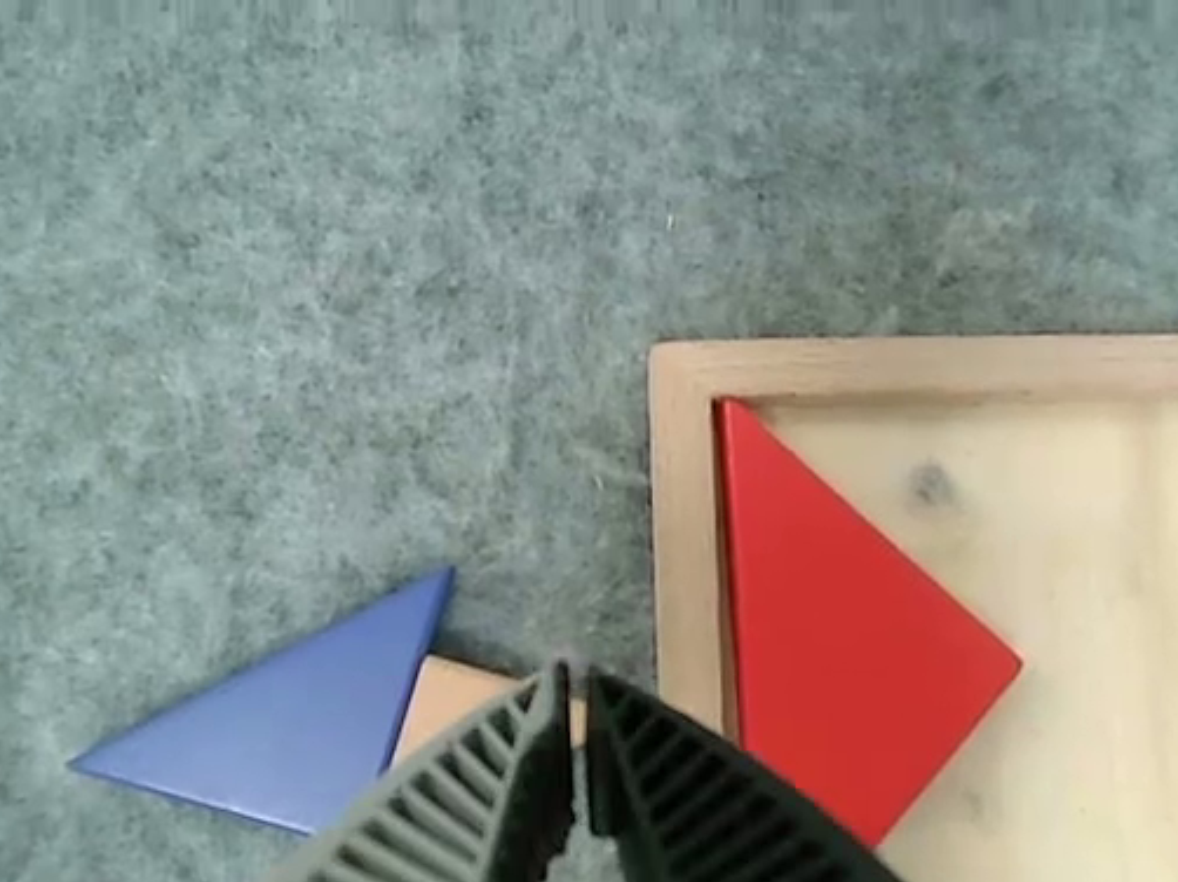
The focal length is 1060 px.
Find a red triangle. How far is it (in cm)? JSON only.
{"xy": [836, 634], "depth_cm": 15.9}
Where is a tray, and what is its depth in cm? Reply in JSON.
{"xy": [684, 585], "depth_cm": 16.0}
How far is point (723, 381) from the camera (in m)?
0.16
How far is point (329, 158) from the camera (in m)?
0.16
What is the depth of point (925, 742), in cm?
16.0
